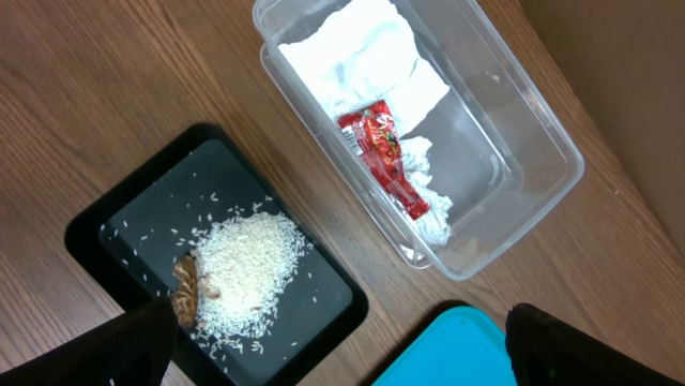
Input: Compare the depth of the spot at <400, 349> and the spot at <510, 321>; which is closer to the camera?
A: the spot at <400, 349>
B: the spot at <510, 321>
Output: B
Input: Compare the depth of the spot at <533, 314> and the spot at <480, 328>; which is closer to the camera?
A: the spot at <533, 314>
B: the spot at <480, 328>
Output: A
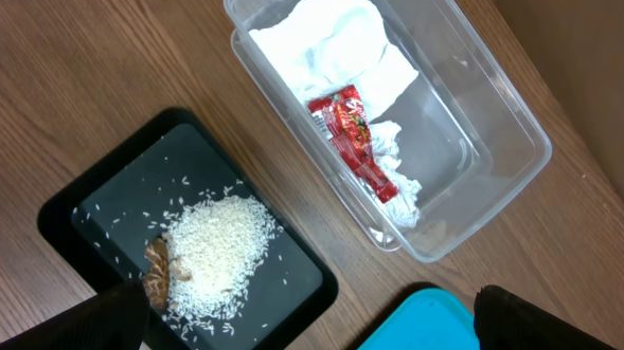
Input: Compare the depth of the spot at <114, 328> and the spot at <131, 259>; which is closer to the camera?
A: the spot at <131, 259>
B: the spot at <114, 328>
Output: B
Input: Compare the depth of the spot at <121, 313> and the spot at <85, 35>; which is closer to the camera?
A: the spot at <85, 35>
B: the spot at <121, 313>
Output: B
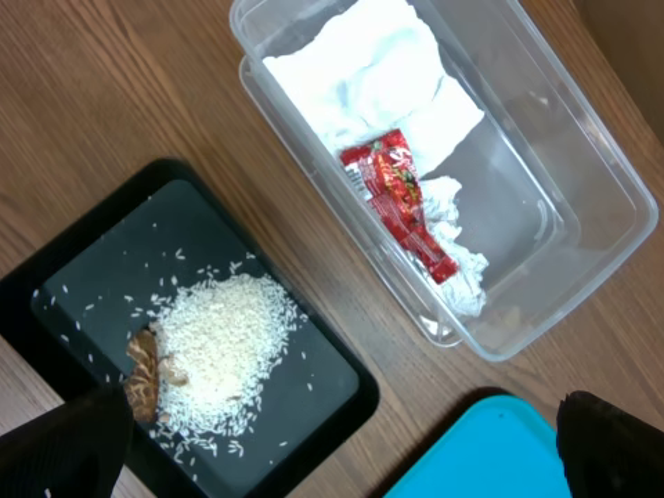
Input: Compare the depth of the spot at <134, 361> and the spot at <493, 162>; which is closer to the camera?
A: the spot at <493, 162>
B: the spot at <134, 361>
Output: B
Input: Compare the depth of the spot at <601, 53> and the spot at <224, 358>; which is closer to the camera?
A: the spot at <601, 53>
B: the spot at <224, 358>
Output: B
